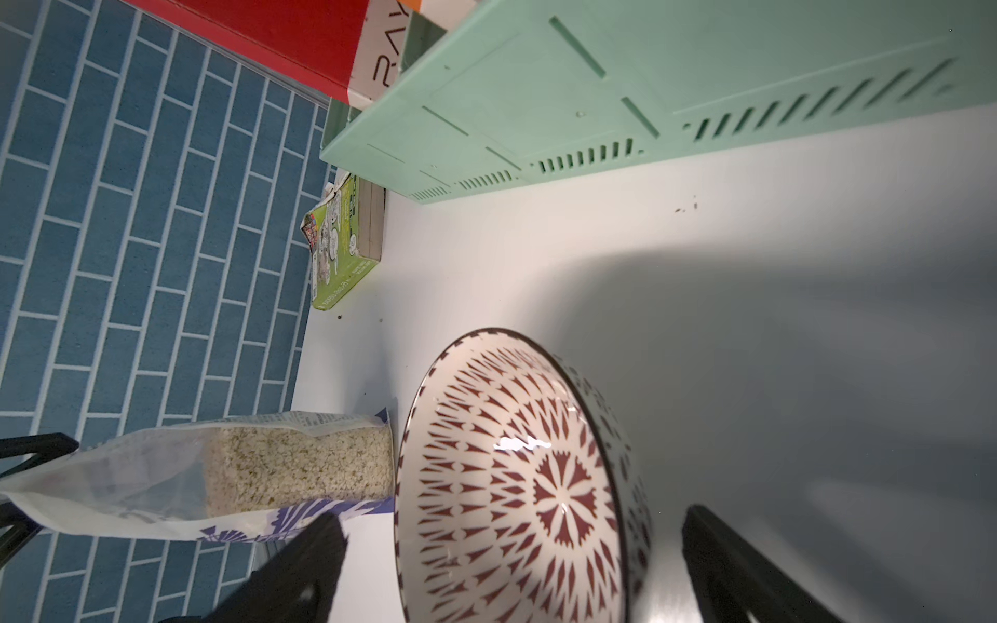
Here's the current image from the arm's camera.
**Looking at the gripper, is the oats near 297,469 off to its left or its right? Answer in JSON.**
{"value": "left"}

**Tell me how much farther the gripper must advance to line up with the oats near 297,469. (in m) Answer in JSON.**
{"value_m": 0.113}

